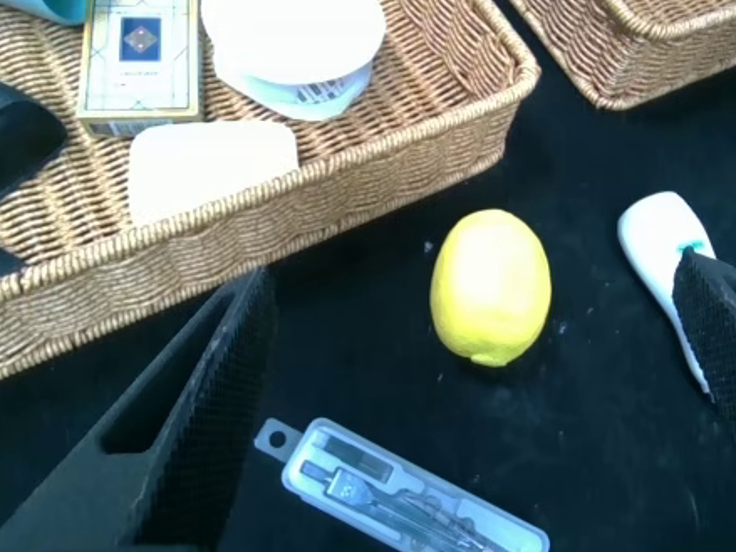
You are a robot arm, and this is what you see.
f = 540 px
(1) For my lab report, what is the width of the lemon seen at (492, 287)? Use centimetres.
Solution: 6 centimetres
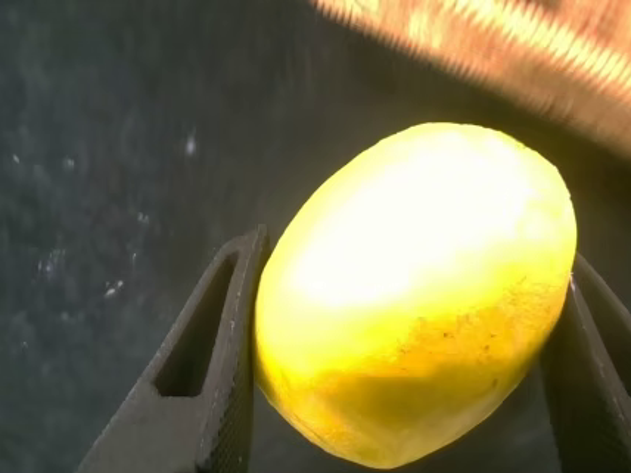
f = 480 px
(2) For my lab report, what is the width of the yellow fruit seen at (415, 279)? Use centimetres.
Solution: 6 centimetres
